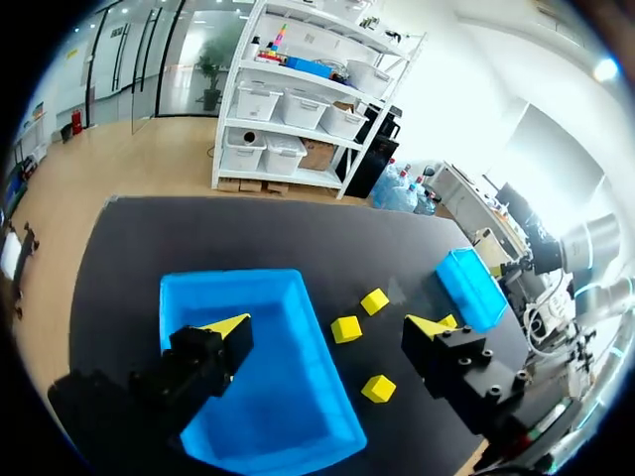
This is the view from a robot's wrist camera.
> How far does the camera sit from the surface at (372, 111)? Round it.
150 cm
> Is it the case that the surface at (211, 214) is closer to the camera than the surface at (451, 157)?
Yes
> how far the surface at (372, 111) from the surface at (451, 157)
Round it.
180 cm
> I want to know how far the surface at (268, 187) is from the camera. Round it.
159 cm
> Could you estimate how far the surface at (325, 346) is from the camera? Round it.
21 cm
> the depth at the surface at (322, 326)? Round it.
29 cm
> Checking: how far is the surface at (184, 213) from my camera right now? Round it.
32 cm
